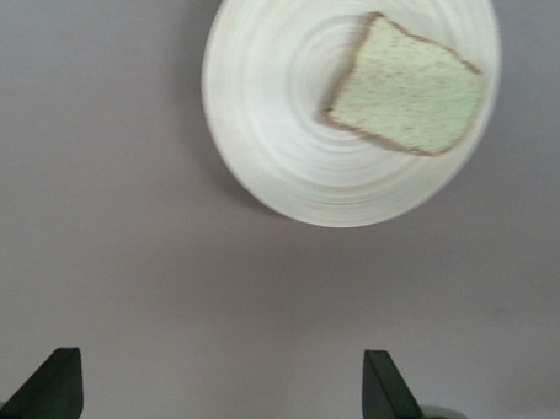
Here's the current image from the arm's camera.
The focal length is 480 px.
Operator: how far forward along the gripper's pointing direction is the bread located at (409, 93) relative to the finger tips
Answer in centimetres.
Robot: approximately 34.0 cm
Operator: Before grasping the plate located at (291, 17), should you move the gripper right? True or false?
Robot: true
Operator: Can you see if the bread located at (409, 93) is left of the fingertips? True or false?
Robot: false
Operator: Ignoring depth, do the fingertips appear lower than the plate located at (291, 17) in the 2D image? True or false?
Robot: true
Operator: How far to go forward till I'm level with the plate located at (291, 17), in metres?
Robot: approximately 0.322 m
